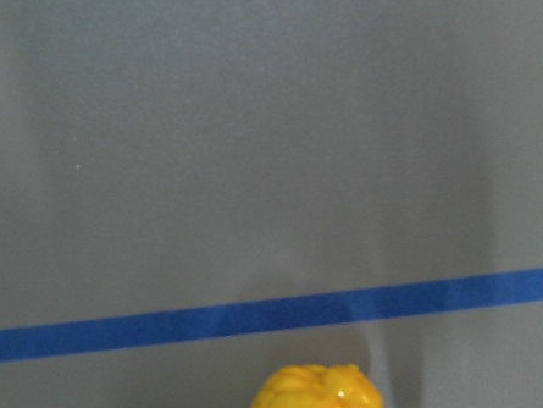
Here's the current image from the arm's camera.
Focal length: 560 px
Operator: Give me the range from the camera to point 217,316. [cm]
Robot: Approximately 16.7 cm.
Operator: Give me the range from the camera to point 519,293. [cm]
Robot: Approximately 17.5 cm.
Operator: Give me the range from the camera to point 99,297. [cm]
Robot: Approximately 16.4 cm.
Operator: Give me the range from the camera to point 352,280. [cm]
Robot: Approximately 17.0 cm.
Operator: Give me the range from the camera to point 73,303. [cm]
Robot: Approximately 16.3 cm.
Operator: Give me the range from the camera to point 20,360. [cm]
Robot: Approximately 16.4 cm.
